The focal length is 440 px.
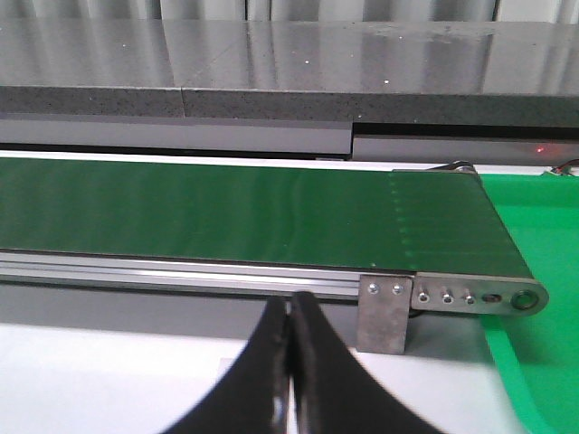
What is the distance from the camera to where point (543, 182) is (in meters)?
0.473

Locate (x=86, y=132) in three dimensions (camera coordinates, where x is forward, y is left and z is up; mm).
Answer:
(635, 294, 107)

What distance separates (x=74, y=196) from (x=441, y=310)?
12.17 inches

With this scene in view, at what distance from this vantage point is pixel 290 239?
321 mm

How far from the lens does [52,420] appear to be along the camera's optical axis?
0.906ft

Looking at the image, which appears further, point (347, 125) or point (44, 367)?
point (347, 125)

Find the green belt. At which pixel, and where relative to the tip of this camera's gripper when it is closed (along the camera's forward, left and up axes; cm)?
[225, 212], offset (23.7, 5.5, 2.8)

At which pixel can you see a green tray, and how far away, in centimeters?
(534,226), 44.9 centimeters

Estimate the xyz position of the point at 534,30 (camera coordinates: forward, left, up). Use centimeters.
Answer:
(93.5, -50.5, 37.1)

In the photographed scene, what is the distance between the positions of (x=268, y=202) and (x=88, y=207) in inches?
5.84

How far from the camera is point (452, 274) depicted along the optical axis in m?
0.281

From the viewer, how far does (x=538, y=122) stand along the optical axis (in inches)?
21.30

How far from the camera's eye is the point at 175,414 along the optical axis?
0.917 ft

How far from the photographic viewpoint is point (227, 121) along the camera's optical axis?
0.606 m

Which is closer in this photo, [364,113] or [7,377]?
[7,377]

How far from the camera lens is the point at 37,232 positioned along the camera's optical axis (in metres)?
0.335

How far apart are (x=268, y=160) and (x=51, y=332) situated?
1.153 ft

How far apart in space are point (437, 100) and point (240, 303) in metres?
0.352

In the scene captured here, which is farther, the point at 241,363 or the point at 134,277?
the point at 134,277
